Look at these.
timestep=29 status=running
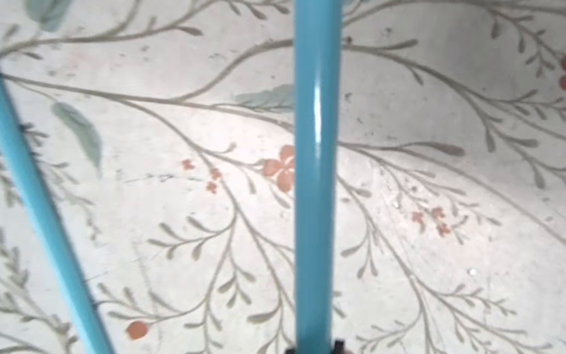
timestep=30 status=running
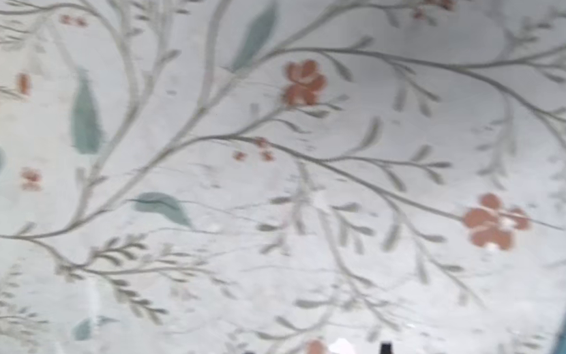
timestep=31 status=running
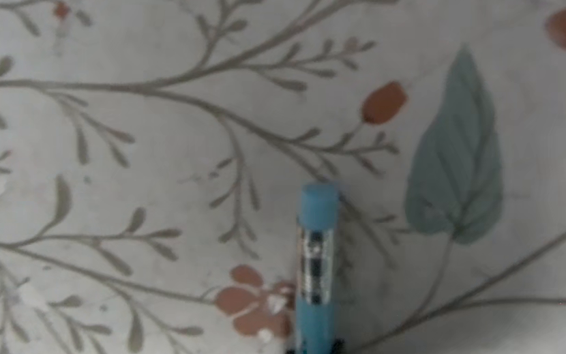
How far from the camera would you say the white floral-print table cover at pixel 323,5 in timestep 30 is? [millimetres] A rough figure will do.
147 mm
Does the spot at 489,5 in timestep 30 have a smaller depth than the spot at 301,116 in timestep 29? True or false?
false
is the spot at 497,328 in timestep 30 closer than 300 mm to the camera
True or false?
true
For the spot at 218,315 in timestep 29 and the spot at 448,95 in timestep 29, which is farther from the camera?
the spot at 218,315 in timestep 29
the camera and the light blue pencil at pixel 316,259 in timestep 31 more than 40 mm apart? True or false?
true
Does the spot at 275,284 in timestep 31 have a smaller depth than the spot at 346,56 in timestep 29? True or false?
true
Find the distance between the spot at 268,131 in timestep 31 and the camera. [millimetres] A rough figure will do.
86 mm
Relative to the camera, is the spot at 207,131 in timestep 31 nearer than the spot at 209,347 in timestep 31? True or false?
true
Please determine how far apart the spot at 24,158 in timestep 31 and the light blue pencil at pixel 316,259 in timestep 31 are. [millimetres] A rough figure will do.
66 mm
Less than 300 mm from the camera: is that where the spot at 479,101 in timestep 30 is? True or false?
true
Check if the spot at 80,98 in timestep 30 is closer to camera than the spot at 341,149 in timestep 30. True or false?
false
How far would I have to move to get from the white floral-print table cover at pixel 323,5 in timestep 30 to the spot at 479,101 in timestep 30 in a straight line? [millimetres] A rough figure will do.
58 mm
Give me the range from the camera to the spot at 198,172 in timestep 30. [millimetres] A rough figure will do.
177 mm
